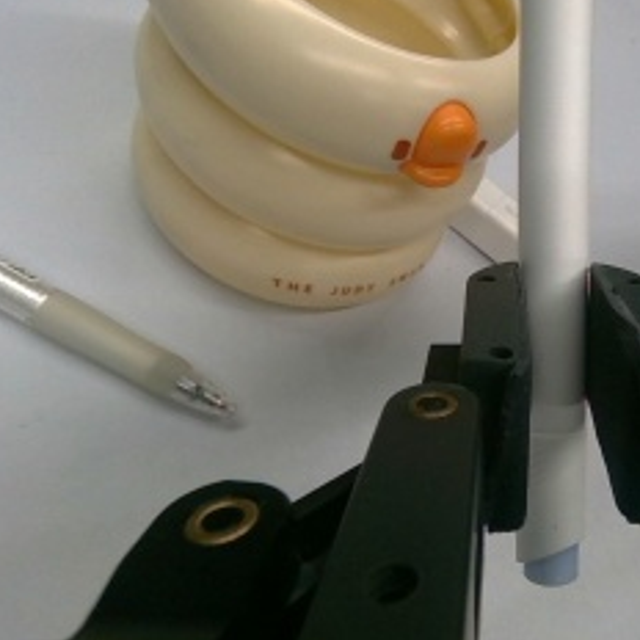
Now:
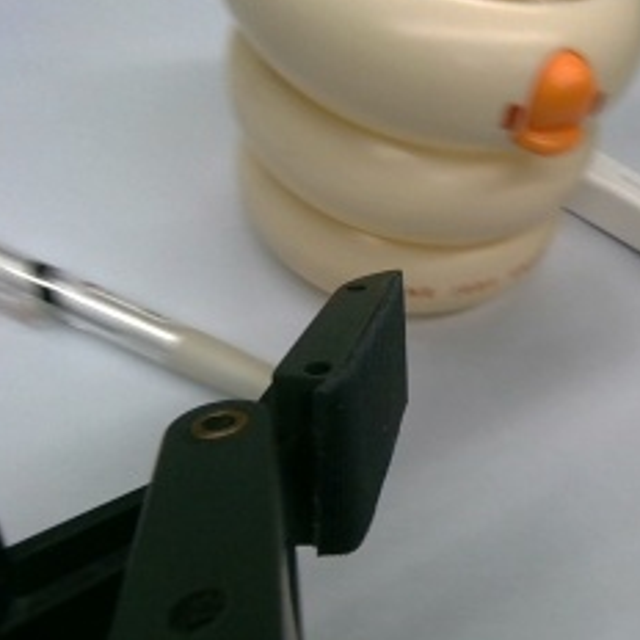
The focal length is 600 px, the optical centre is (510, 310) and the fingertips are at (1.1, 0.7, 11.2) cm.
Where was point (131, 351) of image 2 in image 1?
out of view
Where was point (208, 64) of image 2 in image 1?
[112, 27]
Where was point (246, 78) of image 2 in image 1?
[156, 62]
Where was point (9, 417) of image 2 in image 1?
out of view
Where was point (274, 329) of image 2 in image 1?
[151, 303]
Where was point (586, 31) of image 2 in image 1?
[474, 88]
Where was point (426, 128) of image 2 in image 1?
[324, 146]
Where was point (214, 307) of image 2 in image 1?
[89, 273]
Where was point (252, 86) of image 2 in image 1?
[161, 72]
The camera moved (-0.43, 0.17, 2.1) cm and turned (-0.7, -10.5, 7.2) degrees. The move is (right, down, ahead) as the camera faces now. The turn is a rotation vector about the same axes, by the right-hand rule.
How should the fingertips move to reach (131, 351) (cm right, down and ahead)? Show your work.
Same point in image 1: out of view, so can't triangulate
Depth ≈ 15.5 cm
Right of the camera = (x - centre x) · depth / focal length = (131 - 510) · 15.5 / 600 = -9.8 cm
Down from the camera = (y - centre y) · depth / focal length = (351 - 310) · 15.5 / 600 = 1.1 cm
Offset = (right, down, depth) - fingertips = (-9.8, 1.1, 15.5) - (1.1, 0.7, 11.2) = (-10.9, 0.4, 4.3) cm
Between the fingers? no
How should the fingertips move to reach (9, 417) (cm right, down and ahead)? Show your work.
Same point in image 1: out of view, so can't triangulate
Depth ≈ 13.8 cm
Right of the camera ≈ -11.7 cm
Down from the camera ≈ 2.5 cm
Offset = (right, down, depth) - fingertips = (-11.7, 2.5, 13.8) - (1.1, 0.7, 11.2) = (-12.8, 1.8, 2.6) cm
Between the fingers? no
